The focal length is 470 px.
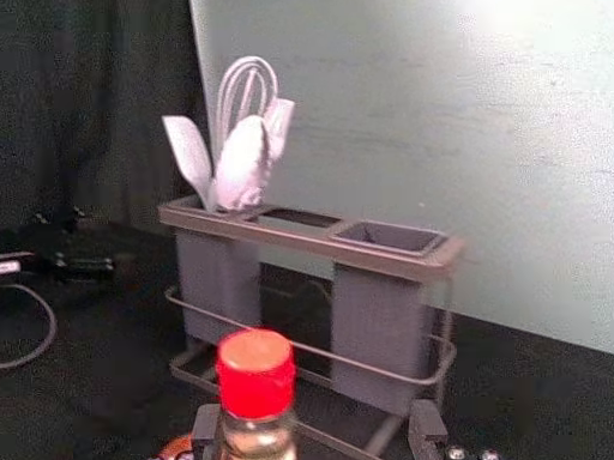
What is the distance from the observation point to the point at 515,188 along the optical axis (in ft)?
2.549

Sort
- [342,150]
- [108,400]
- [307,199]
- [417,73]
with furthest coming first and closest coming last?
1. [307,199]
2. [342,150]
3. [417,73]
4. [108,400]

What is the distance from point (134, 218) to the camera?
3.420 ft

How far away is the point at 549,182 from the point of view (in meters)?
0.748

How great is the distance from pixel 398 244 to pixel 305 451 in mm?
170

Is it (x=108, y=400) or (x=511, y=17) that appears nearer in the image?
(x=108, y=400)

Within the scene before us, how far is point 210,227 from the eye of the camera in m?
0.356

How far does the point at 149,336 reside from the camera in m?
0.490

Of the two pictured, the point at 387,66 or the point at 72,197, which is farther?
the point at 72,197

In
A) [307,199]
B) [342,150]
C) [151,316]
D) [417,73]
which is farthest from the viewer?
[307,199]

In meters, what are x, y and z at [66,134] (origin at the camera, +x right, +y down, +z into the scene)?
(-0.467, -0.185, 0.895)

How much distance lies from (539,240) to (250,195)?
58.6cm

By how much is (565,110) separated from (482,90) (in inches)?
4.82

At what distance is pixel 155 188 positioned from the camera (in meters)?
1.034

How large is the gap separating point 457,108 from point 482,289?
12.53 inches

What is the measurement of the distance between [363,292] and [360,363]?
5.0 cm

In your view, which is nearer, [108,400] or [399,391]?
[399,391]

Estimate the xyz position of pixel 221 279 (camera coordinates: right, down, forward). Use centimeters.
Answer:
(-7.0, 4.0, 37.9)

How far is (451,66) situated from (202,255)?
0.582 m

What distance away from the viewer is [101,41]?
0.906m

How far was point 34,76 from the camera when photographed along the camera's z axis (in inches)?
32.25

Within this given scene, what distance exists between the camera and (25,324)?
504 millimetres

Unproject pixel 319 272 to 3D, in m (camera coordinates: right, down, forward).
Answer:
(0.026, 0.093, 1.027)
